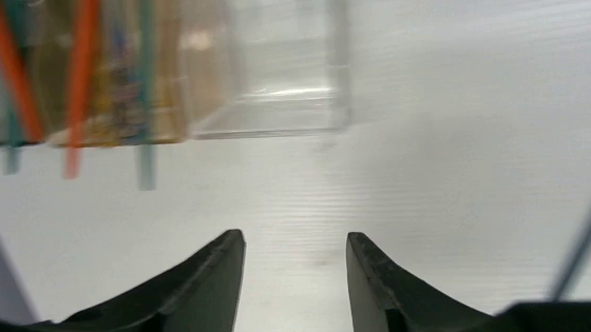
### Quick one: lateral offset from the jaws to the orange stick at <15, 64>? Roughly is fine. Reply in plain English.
Around 15 centimeters left.

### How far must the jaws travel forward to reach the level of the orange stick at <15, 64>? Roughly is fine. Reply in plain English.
10 centimeters along the approach axis.

